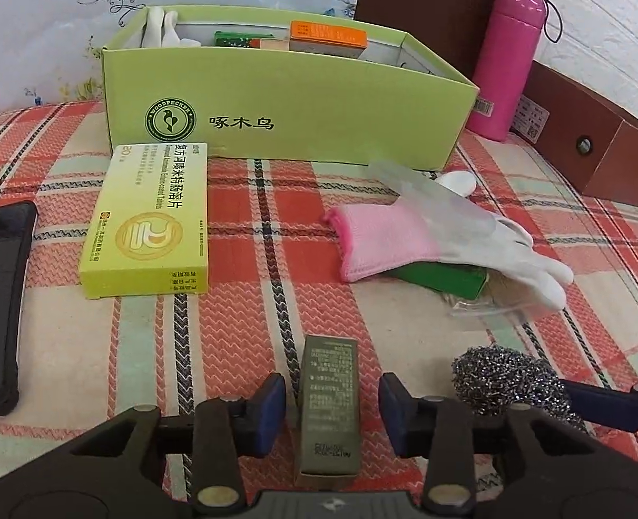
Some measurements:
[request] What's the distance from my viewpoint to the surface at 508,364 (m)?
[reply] 0.163
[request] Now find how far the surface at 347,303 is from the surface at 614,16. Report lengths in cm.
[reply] 64.3
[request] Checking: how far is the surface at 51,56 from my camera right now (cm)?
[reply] 30.4
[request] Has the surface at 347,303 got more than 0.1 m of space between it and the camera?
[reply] Yep.
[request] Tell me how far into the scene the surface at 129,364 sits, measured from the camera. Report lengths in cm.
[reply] 15.7
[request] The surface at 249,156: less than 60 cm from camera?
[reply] Yep.
